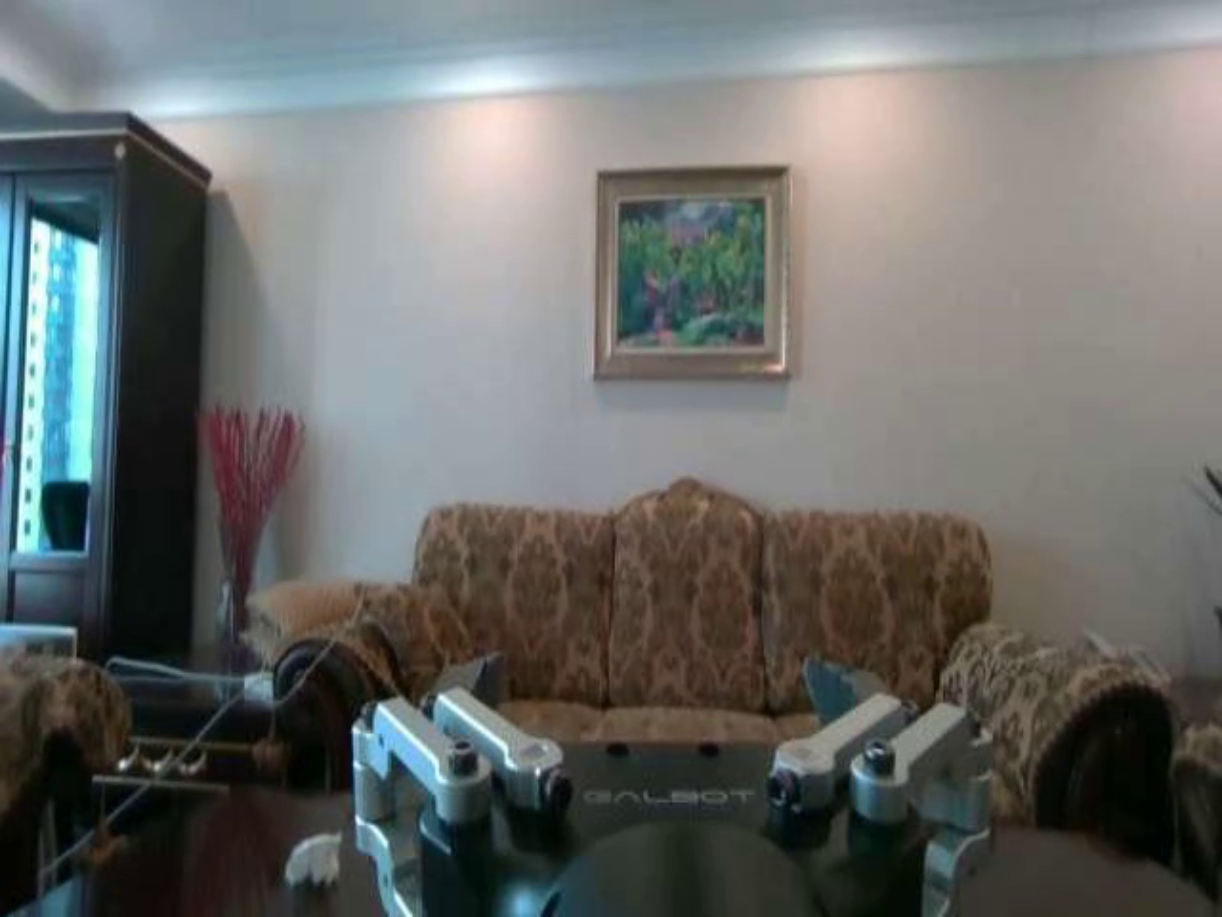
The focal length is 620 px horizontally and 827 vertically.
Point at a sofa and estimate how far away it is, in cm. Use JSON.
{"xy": [697, 591], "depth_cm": 213.2}
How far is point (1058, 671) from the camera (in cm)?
147.9
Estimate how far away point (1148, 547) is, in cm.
221.3
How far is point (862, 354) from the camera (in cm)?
240.2
